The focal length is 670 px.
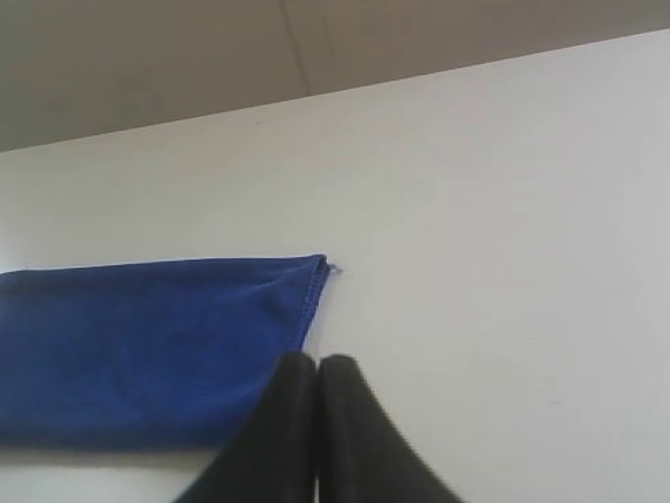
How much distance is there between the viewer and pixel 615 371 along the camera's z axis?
1.264 ft

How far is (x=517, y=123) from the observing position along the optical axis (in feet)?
1.962

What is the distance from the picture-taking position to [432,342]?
43.5cm

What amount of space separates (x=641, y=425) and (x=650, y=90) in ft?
1.108

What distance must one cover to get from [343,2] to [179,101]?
329mm

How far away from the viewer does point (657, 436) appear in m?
0.352

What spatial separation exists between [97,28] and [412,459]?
1.134 metres

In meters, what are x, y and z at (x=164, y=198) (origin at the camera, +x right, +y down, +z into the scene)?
(-0.170, -0.053, 0.666)

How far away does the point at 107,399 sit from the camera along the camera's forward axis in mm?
458

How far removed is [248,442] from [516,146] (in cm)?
52.4

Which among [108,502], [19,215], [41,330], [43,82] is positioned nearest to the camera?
[108,502]

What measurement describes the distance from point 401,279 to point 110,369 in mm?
218

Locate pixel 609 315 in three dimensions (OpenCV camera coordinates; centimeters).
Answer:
(16.5, 3.8, 41.6)

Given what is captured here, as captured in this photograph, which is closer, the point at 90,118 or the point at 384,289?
the point at 384,289

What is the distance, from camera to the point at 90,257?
61.9 centimetres

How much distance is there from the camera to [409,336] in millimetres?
444

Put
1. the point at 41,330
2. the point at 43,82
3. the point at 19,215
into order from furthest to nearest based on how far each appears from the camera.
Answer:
the point at 43,82
the point at 19,215
the point at 41,330

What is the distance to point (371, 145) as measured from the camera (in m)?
0.636

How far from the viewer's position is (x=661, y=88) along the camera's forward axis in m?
0.580

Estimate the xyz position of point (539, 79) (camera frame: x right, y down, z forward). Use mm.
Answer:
(194, -163, 644)

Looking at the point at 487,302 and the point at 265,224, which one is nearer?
the point at 487,302

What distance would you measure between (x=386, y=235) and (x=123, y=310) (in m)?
0.214
